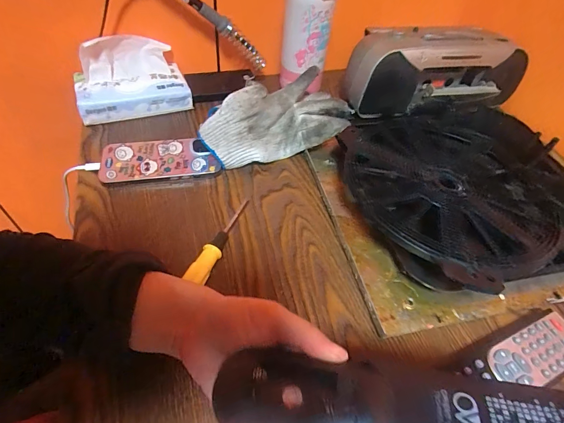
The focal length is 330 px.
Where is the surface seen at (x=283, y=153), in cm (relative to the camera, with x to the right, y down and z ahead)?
(0.2, -7.8, 44.3)

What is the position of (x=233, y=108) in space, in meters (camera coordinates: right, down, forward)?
(-0.059, -0.126, 0.401)

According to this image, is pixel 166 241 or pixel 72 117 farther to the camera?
pixel 72 117

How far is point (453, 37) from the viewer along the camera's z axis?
1.482 feet

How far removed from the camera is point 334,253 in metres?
0.355

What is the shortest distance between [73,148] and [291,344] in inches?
25.66

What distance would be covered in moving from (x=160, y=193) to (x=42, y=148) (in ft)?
1.323

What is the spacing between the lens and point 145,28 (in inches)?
22.50

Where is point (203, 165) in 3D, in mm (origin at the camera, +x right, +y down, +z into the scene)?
(-99, -58, 417)

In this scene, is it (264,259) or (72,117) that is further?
(72,117)

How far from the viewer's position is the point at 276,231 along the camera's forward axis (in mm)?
371

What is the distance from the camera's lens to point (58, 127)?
60.9cm

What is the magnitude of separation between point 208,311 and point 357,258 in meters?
0.187

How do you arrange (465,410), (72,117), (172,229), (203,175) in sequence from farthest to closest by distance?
(72,117), (203,175), (172,229), (465,410)

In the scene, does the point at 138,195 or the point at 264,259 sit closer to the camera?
the point at 264,259

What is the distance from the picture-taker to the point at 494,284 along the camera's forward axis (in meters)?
0.279

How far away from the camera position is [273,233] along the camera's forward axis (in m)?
0.369

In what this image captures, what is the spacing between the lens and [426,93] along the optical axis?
460 mm

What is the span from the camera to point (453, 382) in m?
0.163

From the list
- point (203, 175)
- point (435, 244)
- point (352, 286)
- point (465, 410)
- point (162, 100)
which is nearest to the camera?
point (465, 410)

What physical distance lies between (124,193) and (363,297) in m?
0.303

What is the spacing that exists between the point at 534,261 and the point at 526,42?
0.583 meters

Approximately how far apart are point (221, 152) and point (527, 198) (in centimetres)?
35.6
